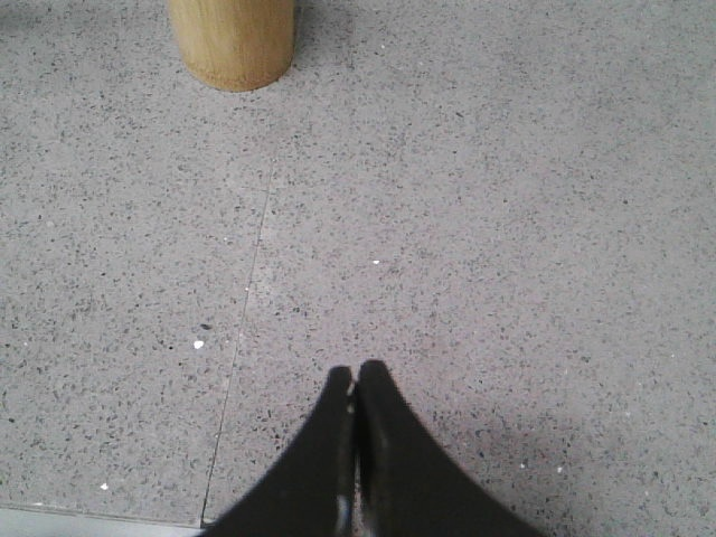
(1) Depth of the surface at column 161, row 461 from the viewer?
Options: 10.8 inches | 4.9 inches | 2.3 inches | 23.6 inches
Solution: 10.8 inches
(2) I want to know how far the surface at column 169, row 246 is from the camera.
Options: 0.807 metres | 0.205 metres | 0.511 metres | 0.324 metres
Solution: 0.324 metres
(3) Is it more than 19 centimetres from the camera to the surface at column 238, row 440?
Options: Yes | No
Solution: Yes
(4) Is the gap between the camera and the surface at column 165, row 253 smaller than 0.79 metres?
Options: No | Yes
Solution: Yes
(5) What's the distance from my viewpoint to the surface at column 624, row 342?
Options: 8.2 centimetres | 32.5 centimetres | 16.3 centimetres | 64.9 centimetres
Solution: 32.5 centimetres
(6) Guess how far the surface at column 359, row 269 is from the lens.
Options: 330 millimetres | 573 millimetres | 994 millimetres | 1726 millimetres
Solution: 330 millimetres
